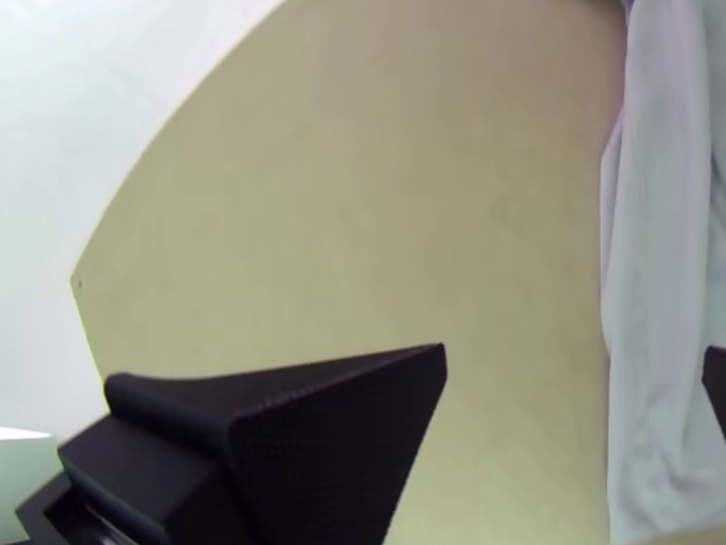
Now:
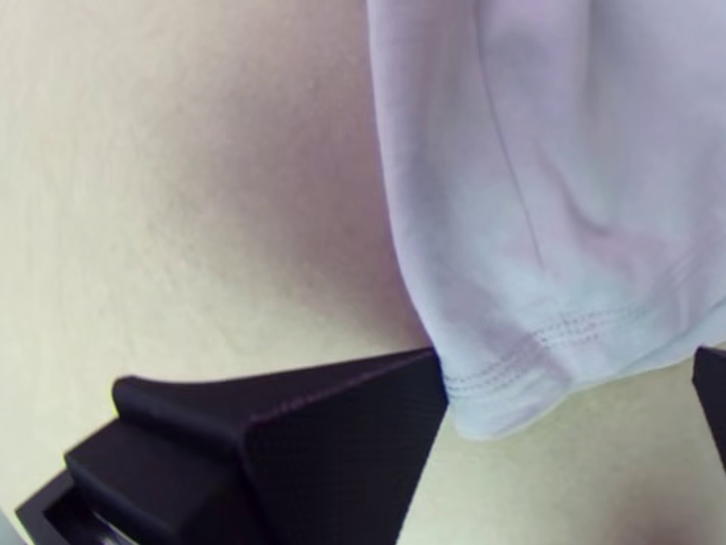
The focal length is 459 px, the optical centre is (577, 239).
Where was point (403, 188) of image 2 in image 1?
[615, 452]
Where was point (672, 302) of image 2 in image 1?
[707, 498]
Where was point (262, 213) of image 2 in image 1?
[551, 449]
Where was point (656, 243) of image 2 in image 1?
[704, 476]
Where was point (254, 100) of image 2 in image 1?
[552, 406]
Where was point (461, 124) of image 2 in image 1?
[639, 431]
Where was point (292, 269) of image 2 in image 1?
[561, 471]
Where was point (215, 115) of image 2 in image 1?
[531, 407]
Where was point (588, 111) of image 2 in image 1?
[686, 428]
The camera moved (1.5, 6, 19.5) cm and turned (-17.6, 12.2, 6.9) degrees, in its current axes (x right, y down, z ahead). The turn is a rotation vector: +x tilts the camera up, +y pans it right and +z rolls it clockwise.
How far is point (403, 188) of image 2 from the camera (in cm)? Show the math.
Same point in image 1: (615, 452)
Lens distortion: too large to triangulate
Estimated depth ≈ 10.0 cm
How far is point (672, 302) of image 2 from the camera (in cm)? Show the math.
Same point in image 1: (707, 498)
Lens distortion: too large to triangulate
Estimated depth ≈ 11.9 cm
